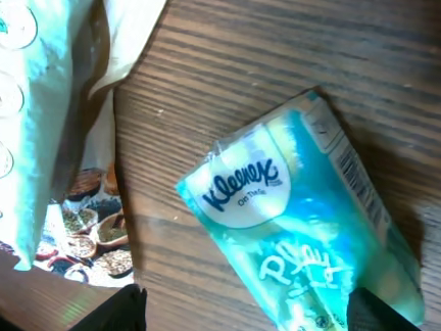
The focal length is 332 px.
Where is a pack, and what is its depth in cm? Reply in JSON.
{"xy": [300, 239], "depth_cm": 10.0}
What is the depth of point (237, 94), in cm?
11.6
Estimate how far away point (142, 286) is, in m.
0.191
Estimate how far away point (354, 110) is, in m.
0.102
